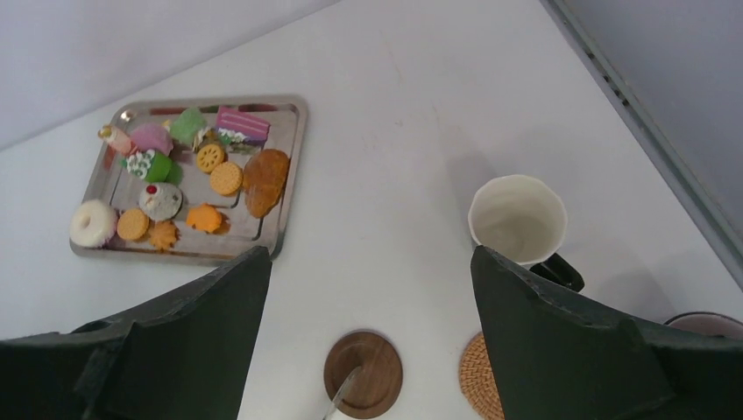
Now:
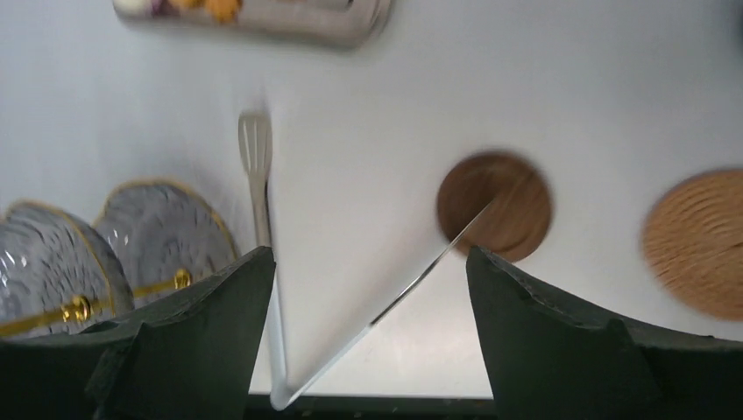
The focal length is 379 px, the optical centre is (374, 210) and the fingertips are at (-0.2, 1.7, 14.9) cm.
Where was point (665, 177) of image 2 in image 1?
[466, 333]
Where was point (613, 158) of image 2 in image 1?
[432, 327]
